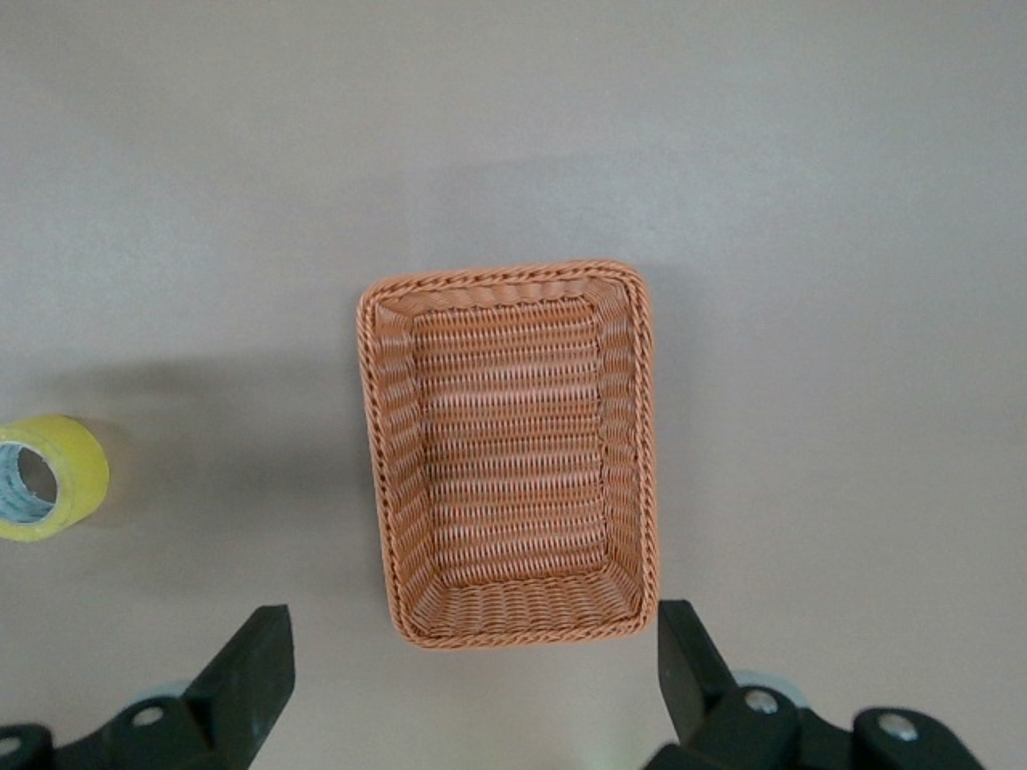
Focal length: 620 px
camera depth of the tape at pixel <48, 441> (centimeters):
54
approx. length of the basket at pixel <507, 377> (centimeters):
34
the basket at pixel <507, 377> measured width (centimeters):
24
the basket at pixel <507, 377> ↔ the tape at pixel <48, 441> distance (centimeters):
41
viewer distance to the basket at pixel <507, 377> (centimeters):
59
